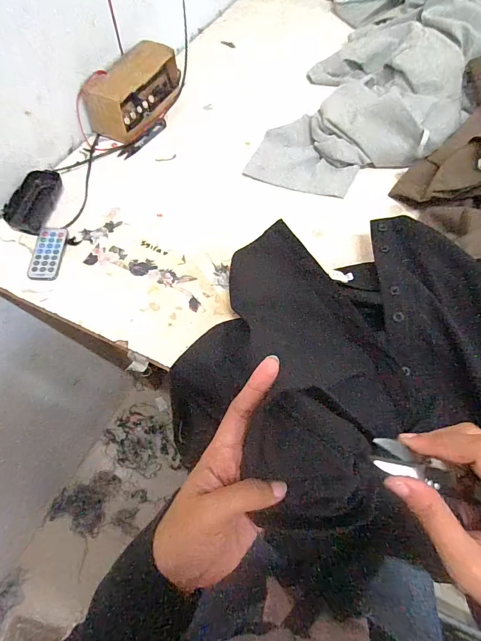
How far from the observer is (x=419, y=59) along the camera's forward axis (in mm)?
624

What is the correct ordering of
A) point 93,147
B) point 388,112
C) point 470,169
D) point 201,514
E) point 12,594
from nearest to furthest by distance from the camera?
point 201,514 → point 470,169 → point 388,112 → point 93,147 → point 12,594

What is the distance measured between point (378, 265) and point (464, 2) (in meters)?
0.600

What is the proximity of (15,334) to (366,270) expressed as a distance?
0.599 meters

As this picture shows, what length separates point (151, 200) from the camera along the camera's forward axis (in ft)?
1.808

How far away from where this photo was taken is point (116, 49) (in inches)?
23.59

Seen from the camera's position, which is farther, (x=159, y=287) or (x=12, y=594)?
(x=12, y=594)

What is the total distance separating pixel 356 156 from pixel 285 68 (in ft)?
1.015

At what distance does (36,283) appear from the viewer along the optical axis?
47.7 cm

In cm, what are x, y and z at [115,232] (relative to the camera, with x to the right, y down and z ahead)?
(-18.4, -13.0, 52.5)

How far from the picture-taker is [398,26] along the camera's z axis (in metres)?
0.669

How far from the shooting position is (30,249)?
19.94 inches

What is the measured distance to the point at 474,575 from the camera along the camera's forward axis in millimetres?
196

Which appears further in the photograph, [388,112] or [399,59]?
[399,59]

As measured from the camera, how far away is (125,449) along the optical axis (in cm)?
108.6

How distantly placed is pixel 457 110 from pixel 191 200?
481mm

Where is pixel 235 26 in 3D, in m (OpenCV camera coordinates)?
(-0.011, -0.658, 0.798)

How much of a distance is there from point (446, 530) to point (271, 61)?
0.853m

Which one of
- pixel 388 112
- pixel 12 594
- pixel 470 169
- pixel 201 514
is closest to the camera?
pixel 201 514

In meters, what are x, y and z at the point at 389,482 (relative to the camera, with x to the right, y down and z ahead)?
(0.093, 0.100, 0.221)

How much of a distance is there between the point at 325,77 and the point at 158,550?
2.632 feet

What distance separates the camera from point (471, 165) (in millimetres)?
475

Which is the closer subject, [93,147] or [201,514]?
[201,514]
